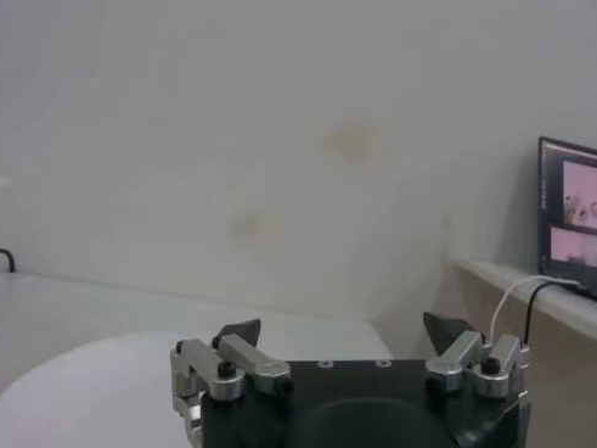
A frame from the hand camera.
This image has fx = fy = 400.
camera range to point column 396, row 425 - 12 centimetres
range point column 271, row 184 to point column 162, row 108 - 21 centimetres
point column 254, row 220 z-depth - 70 centimetres
distance from camera to point column 56, row 42 - 65 centimetres
depth reading for point column 91, row 43 - 65 centimetres
line length point column 366, row 63 to point column 396, row 425 - 66 centimetres
point column 254, row 220 to point column 91, row 43 straight line - 37 centimetres
point column 162, row 108 depth value - 67 centimetres
